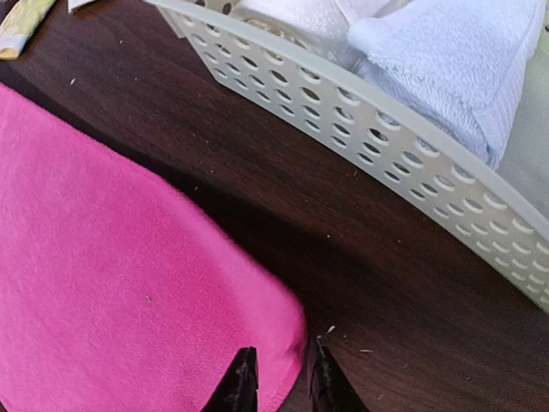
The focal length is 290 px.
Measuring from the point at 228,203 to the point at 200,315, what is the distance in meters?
0.06

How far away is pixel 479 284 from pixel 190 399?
181 mm

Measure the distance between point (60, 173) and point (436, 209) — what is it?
24.1cm

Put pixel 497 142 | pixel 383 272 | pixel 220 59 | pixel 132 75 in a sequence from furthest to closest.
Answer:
pixel 132 75 > pixel 383 272 > pixel 220 59 > pixel 497 142

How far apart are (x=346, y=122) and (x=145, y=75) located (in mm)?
153

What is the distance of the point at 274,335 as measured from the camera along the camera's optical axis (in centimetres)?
13.9

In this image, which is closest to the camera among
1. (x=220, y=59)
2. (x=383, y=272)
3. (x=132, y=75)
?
(x=220, y=59)

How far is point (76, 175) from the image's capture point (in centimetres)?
16.9

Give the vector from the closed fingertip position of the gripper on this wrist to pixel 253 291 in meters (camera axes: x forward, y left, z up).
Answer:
(0.053, 0.015, 0.010)

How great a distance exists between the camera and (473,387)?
125 mm

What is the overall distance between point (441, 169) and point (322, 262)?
0.263ft

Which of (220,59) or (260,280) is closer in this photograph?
(220,59)

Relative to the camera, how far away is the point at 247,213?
15.5cm

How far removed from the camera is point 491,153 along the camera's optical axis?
0.303 feet

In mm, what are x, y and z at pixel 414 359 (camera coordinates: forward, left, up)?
(133, -75, -86)

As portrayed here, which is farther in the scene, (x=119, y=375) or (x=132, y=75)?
(x=132, y=75)

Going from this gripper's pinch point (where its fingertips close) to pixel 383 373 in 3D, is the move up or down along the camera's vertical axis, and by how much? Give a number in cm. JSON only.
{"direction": "down", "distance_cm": 3.9}

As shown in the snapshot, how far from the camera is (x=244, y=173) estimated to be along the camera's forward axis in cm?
15.8

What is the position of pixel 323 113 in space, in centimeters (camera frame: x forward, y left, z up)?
(11.1, -1.8, 3.6)

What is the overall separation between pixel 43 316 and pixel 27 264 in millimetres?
42

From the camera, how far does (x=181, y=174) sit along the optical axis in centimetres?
16.2

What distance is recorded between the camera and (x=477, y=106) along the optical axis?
81mm

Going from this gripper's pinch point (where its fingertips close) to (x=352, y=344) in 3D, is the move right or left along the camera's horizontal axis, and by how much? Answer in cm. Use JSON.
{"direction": "right", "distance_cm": 3.8}

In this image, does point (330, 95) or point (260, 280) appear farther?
point (260, 280)

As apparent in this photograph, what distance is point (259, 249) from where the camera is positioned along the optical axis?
15.2cm

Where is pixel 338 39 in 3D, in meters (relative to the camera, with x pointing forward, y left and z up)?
(0.123, -0.029, 0.080)

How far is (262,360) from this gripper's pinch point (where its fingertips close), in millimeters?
56
